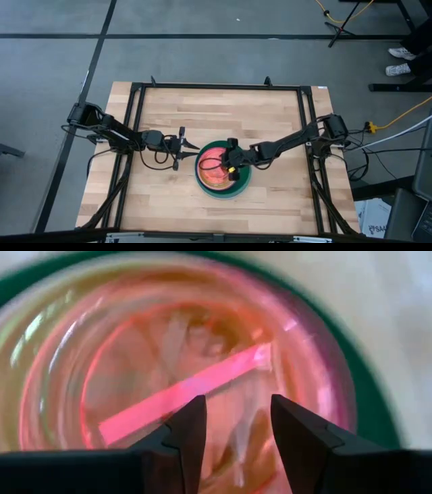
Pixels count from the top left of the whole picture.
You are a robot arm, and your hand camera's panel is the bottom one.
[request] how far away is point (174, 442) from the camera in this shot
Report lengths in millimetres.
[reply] 63 millimetres.
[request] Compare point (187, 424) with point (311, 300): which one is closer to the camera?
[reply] Point (187, 424).
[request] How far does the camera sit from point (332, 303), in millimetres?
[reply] 213 millimetres.
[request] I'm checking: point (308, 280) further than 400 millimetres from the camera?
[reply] No.
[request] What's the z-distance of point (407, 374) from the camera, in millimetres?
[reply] 195 millimetres.
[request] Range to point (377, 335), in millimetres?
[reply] 208 millimetres.
